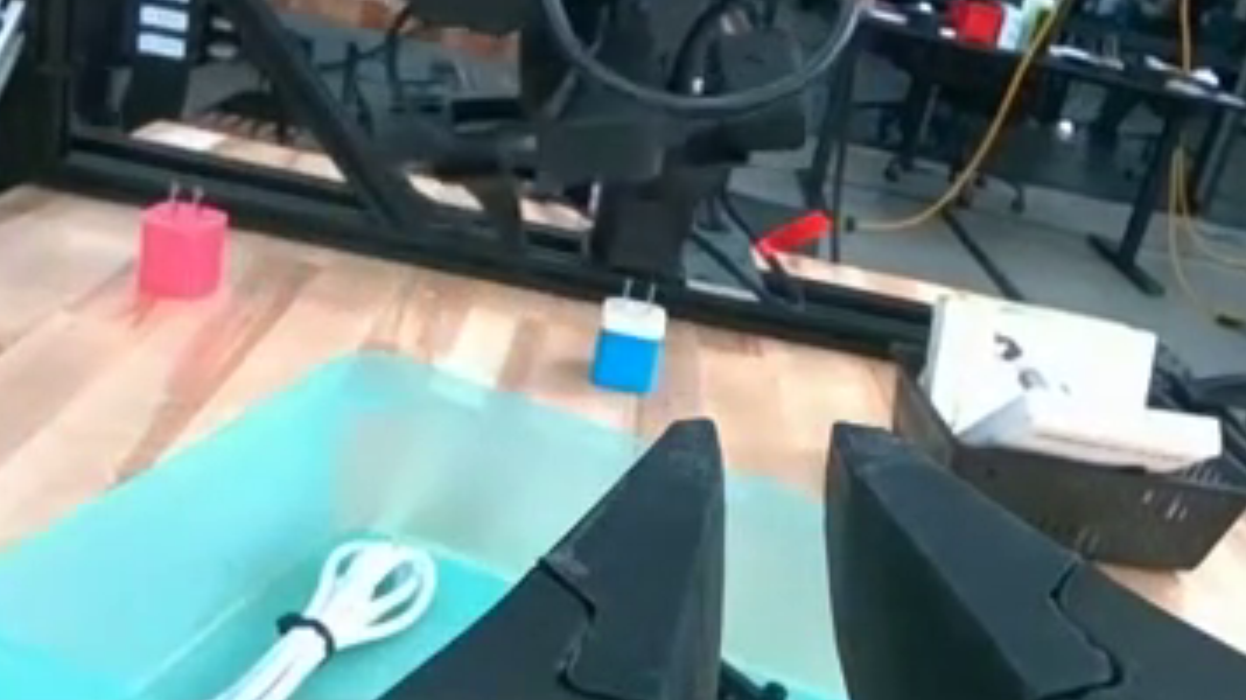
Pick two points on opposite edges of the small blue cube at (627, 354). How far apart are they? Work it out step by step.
Actual size ≈ 4.6 cm
Edges: (620, 391), (638, 302)
Size in the image = √((638 - 620)² + (391 - 302)²) = 91 px
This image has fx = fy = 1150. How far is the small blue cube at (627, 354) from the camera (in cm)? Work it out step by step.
Depth = focal length · actual size / size in the image = 1150 · 4.6 / 91 = 58.1 cm
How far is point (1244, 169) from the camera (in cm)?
455.5
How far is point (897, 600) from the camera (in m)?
0.09
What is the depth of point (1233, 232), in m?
4.65
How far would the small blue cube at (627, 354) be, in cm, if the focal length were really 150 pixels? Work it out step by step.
Depth = focal length · actual size / size in the image = 150 · 4.6 / 91 = 7.6 cm
